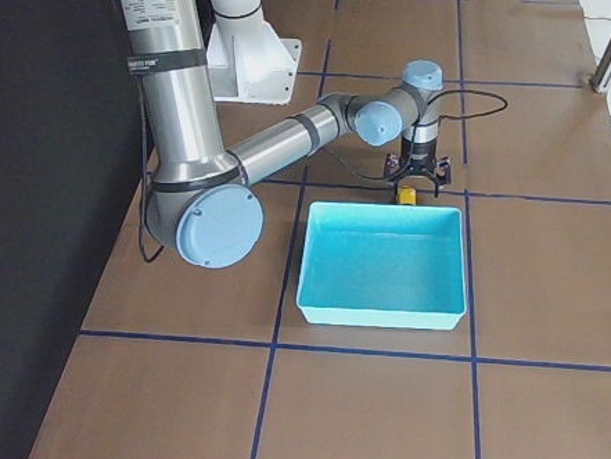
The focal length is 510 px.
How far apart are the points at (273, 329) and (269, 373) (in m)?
0.090
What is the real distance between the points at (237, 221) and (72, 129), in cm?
66.2
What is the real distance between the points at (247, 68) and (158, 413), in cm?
87.8
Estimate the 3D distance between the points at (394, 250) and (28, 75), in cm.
78.7
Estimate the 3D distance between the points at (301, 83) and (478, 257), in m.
0.708
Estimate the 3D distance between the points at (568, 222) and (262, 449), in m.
0.815
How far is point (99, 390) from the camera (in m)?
0.976
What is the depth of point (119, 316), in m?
1.059
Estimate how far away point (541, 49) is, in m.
1.552
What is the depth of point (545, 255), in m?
1.143
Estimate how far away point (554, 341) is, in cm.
103.0
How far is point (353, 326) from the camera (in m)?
1.043
